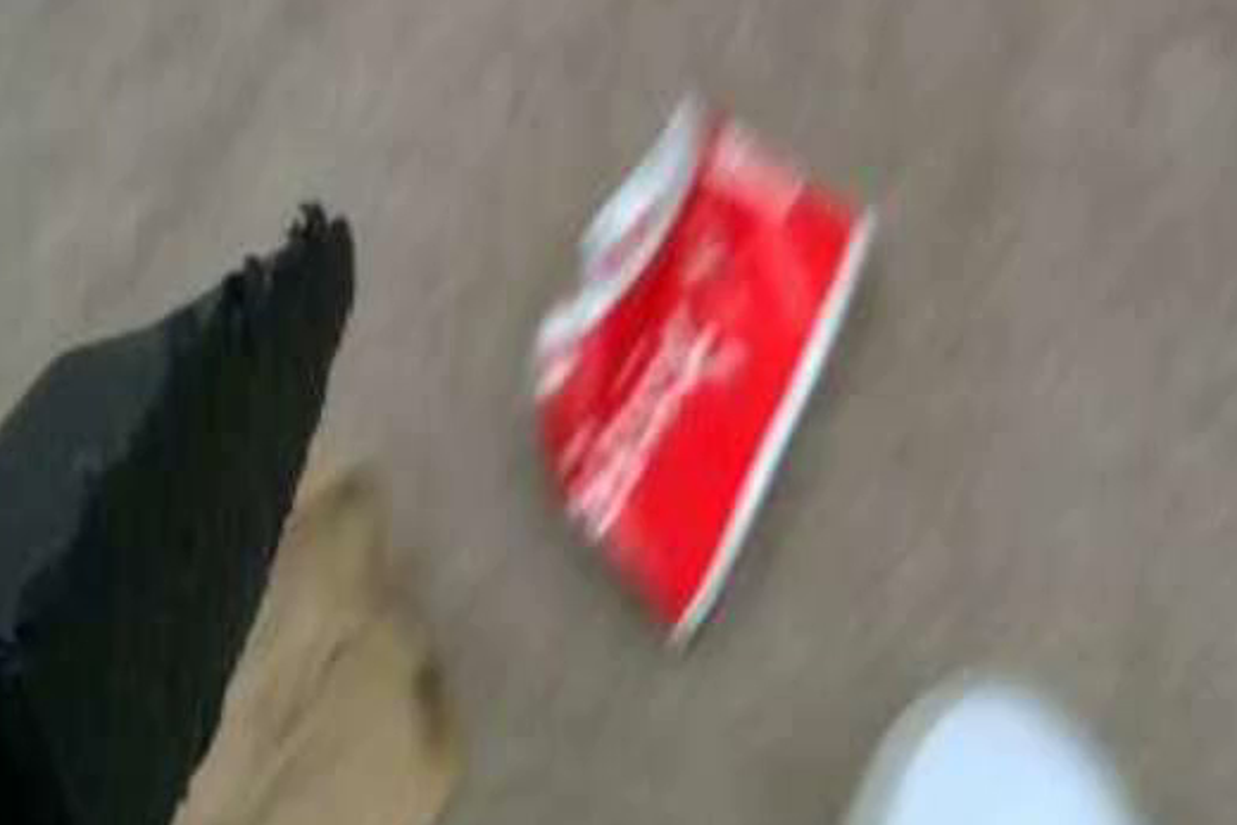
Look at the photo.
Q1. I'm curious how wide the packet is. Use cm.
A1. about 9.5 cm

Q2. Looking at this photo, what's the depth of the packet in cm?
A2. about 42.0 cm

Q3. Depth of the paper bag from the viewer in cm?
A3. about 32.6 cm

